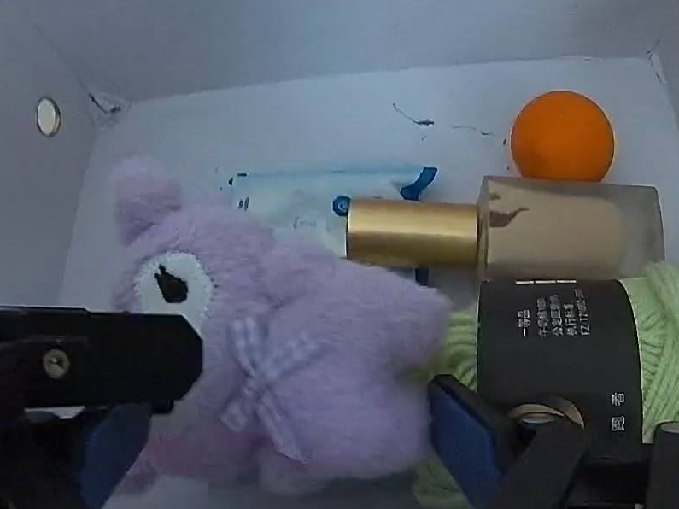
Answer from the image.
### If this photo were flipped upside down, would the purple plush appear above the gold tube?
Yes

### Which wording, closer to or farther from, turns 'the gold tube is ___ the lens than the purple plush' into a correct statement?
Farther from

